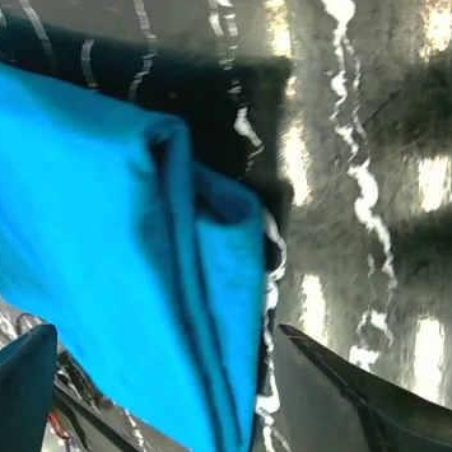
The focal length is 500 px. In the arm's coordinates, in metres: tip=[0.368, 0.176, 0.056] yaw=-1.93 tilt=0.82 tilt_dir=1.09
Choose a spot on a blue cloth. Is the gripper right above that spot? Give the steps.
Blue cloth: pixel (103, 232)
Where the gripper would land: (251, 268)
Error right in the image: about -0.048 m
Error up in the image: about 0.001 m
Image right, in the arm's axes = (cos(yaw), sin(yaw)) = (cos(-1.93), sin(-1.93)) = (-0.352, -0.936)
Image up, in the arm's axes = (-sin(yaw), cos(yaw)) = (0.936, -0.352)
Move = error right * image right + error up * image up = -0.048 * (-0.352, -0.936) + 0.001 * (0.936, -0.352) = (0.018, 0.045) m
Goal = tip + move = (0.368, 0.176) + (0.018, 0.045) = (0.386, 0.221) m
Distance to move = sqrt(0.018^2 + 0.045^2) = 0.048 m
Lined up (within 0.02 m)? 0.048 >= 0.02, so no
